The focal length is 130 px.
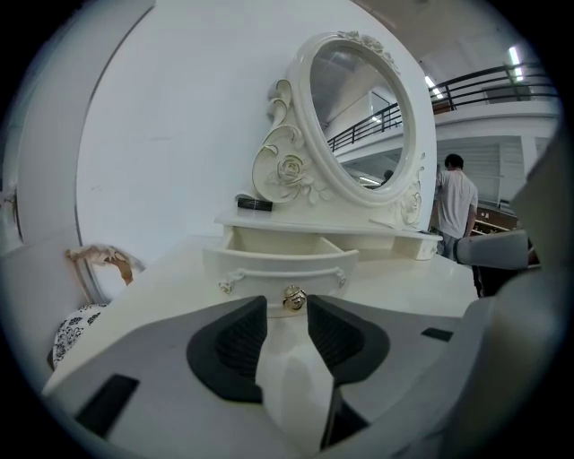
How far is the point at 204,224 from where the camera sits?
1.012 ft

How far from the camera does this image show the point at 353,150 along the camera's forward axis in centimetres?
347.5

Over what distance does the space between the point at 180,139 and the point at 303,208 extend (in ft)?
1.15

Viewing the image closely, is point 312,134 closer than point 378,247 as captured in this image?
Yes

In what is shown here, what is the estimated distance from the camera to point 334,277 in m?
0.12

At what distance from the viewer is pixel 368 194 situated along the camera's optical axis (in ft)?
1.11

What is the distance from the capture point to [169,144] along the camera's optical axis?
239mm

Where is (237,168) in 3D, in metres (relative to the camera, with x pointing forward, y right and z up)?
(0.293, -0.114, 0.139)

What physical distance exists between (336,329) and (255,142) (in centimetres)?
35.4

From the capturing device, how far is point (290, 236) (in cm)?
21.9

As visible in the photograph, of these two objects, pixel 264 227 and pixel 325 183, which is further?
pixel 325 183

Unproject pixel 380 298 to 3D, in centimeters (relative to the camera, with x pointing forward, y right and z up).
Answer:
(18.8, 16.2, -12.1)

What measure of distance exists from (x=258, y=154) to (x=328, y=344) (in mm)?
312

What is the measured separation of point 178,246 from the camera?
25.3 cm

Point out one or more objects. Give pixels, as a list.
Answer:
- person (456, 203)
- round gold knob (293, 298)

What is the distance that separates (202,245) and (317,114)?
0.45 m

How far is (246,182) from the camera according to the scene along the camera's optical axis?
30.3 cm
